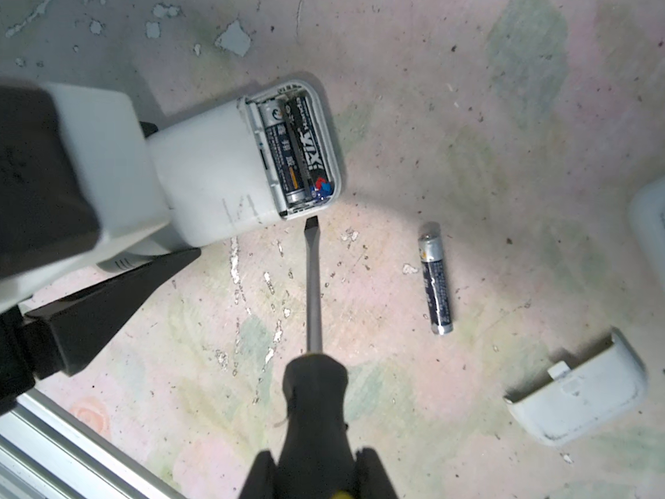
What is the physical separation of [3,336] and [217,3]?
15.5 cm

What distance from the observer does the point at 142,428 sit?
9.08 inches

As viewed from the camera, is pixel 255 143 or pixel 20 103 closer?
pixel 20 103

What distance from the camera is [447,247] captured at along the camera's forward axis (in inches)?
7.30

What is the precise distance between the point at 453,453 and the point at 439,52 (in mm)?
179

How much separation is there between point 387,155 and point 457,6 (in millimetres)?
63

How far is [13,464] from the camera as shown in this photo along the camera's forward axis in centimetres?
25.1

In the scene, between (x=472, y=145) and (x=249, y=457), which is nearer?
(x=472, y=145)

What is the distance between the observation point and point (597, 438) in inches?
7.60

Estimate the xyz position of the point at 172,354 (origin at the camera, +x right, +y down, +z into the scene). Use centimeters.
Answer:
(-9.0, 5.6, 21.8)

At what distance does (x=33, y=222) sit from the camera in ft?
0.204

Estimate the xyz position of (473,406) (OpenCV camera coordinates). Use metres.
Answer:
(0.068, 0.072, 0.198)

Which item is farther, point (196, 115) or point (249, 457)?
point (249, 457)

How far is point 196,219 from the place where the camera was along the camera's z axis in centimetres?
18.2

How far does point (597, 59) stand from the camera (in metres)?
0.163

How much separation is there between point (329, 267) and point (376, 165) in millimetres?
51

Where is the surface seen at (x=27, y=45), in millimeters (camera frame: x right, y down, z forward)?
(-159, -99, 195)

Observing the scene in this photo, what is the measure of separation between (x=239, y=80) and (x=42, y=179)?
0.134 metres

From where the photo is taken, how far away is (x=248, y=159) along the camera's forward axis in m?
0.174

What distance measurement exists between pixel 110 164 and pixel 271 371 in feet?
0.502

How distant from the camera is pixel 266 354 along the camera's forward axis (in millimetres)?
209

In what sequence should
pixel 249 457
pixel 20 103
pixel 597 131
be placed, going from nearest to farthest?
pixel 20 103, pixel 597 131, pixel 249 457

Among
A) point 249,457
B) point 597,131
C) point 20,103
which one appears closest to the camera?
point 20,103
